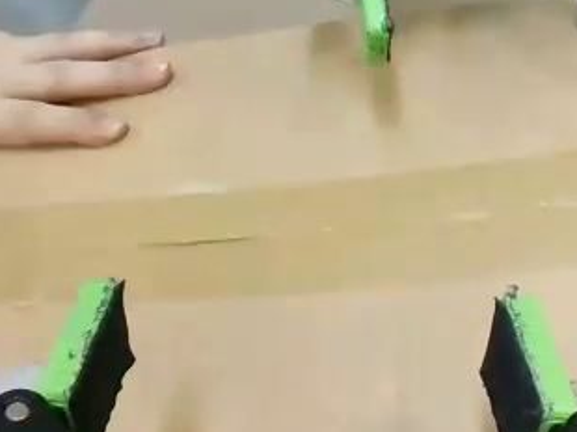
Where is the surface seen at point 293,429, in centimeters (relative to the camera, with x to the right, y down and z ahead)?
(0.2, 5.9, 18.2)

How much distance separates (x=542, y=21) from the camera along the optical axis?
0.27 m

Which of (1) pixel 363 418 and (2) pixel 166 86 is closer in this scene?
(1) pixel 363 418

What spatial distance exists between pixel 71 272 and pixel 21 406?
136mm

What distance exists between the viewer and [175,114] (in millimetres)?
277

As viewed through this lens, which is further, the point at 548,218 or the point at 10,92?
the point at 10,92

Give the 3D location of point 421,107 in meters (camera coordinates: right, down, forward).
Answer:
(0.051, -0.040, 0.250)

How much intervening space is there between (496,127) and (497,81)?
0.083 feet

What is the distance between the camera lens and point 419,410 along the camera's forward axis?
0.578ft

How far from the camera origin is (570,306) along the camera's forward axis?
0.604 ft

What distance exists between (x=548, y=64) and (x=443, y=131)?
0.180 ft

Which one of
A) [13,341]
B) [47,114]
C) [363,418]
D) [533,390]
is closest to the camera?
[533,390]

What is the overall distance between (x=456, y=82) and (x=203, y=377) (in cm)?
14.5

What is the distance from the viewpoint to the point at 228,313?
8.29 inches

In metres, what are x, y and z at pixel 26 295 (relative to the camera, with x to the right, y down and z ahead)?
(-0.094, 0.030, 0.231)

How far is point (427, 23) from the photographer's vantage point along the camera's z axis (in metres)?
0.28

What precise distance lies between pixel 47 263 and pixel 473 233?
0.494 feet

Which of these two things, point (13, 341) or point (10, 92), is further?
point (10, 92)

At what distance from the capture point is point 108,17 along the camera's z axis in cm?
54.8

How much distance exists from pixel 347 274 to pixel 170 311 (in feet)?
0.19

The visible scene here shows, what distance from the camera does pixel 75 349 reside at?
0.395 feet

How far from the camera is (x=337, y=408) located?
0.18 metres

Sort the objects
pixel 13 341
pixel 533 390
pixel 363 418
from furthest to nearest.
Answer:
pixel 13 341 > pixel 363 418 > pixel 533 390
